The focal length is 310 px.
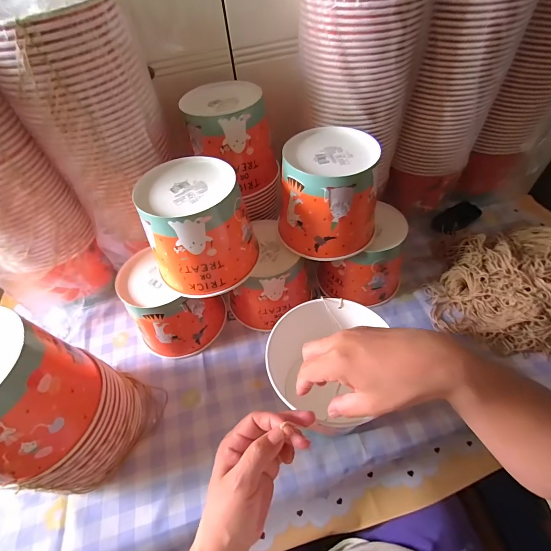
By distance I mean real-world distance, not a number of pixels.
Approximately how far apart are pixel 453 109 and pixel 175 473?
69.6cm

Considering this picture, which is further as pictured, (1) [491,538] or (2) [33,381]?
(1) [491,538]

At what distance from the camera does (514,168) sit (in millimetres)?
670

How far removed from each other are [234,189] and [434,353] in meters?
0.291

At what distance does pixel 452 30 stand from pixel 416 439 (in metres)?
0.576

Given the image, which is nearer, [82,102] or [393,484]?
[82,102]

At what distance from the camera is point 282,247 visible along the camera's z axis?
512mm

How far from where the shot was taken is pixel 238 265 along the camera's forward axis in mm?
439

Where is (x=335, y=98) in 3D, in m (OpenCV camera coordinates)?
(0.089, -0.260, 0.451)

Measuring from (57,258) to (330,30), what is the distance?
20.91 inches

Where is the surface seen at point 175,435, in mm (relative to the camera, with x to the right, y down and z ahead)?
(-150, 240, 458)

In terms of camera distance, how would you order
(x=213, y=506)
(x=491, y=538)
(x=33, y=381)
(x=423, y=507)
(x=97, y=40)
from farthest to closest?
(x=491, y=538) > (x=423, y=507) > (x=97, y=40) > (x=33, y=381) > (x=213, y=506)

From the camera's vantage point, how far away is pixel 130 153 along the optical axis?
420mm

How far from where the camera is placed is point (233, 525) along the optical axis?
0.252 meters

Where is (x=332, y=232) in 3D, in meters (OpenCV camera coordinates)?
(0.081, -0.061, 0.437)

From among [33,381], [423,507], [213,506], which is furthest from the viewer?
[423,507]

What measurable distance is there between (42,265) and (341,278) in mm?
499

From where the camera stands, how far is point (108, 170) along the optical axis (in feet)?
1.403

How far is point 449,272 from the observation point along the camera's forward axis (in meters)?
0.568

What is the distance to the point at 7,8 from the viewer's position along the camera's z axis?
0.295 metres

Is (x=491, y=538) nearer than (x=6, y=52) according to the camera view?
No

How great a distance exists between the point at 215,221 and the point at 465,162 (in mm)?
488

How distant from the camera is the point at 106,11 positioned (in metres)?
0.341
